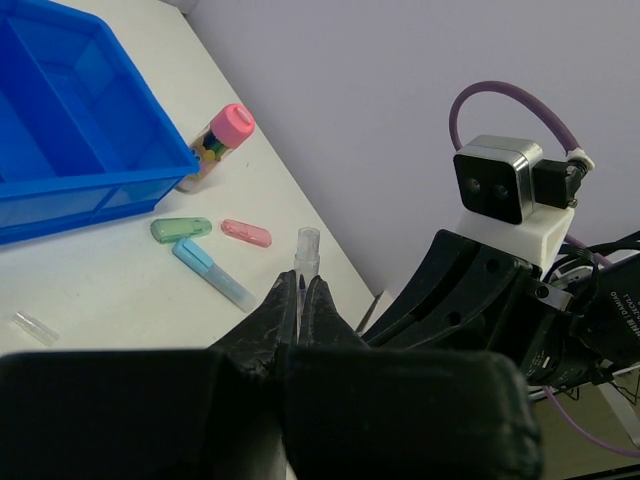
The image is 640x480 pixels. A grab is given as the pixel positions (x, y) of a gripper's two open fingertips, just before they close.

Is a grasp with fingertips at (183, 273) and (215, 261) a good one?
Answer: Yes

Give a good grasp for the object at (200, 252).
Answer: [[169, 271], [217, 255]]

